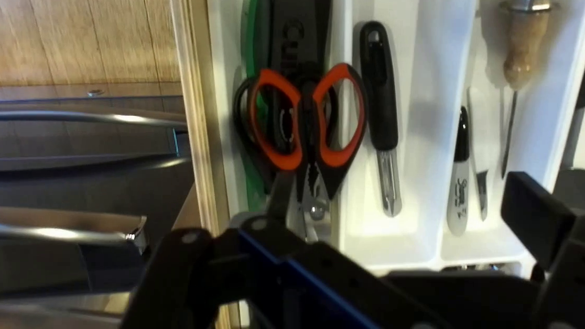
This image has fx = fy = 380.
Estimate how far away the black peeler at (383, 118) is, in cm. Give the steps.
True size ≈ 18.2 cm
Edges: (370, 21), (396, 215)
Size in pixels = sqrt((396 - 370)^2 + (215 - 21)^2) = 196 px
Depth = focal length * true size / size in pixels = 380 * 18.2 / 196 = 35.3 cm
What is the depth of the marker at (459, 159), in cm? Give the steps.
True size ≈ 12.8 cm
Edges: (455, 235), (462, 106)
Size in pixels = sqrt((462 - 455)^2 + (235 - 106)^2) = 129 px
Depth = focal length * true size / size in pixels = 380 * 12.8 / 129 = 37.7 cm
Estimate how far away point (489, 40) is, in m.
0.33
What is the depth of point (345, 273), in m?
0.09
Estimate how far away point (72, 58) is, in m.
1.01
